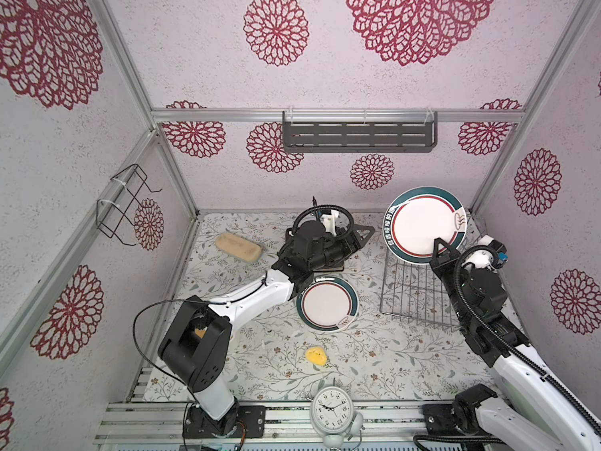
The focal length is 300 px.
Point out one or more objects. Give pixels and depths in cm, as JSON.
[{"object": "white alarm clock", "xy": [332, 414], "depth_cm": 73.4}, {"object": "tan sponge block", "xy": [231, 244], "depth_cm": 107.6}, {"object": "yellow small piece", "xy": [316, 355], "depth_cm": 84.1}]
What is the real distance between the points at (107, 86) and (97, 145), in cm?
16.4
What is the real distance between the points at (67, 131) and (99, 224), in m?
0.208
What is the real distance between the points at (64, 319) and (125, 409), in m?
0.310
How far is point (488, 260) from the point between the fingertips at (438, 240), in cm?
12.7
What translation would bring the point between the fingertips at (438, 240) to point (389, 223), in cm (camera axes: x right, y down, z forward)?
-10.8, -4.4, 5.2
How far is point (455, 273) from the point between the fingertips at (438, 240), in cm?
18.9
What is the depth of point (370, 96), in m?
0.915
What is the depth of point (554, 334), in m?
0.867
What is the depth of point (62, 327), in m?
0.646
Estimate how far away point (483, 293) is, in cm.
52.8
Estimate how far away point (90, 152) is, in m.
0.719
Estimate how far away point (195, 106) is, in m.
0.929
